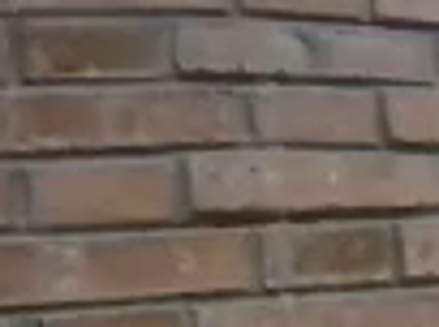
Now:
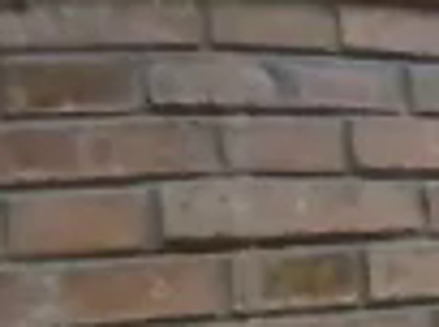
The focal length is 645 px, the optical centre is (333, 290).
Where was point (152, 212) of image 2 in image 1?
[180, 183]
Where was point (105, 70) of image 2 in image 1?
[130, 36]
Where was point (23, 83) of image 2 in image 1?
[45, 48]
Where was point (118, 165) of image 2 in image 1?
[144, 134]
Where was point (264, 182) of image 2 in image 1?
[296, 153]
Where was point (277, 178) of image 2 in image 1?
[309, 149]
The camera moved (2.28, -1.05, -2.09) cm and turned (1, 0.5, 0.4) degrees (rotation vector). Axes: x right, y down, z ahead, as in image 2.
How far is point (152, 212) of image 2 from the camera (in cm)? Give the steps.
In image 1: (180, 183)
Lens distortion: small
Corrected for the turn = (180, 183) rotated by (-1, -0.5, -0.4) degrees = (174, 195)
Disparity in x = 174 - 152 = 22 px
Pixels from centre = 174 - 333 = -159 px
Depth = (focal length · move right - pixels from centre · move ahead) / disparity = (645 · 2.28 - (-159) · (-2.09)) / 22 = (1470.6 - 332.31) / 22 = 1138.29 / 22 = 51.7 cm
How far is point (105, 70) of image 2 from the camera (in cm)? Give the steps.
In image 1: (130, 36)
Lens distortion: too large to triangulate
Depth ≈ 51.1 cm
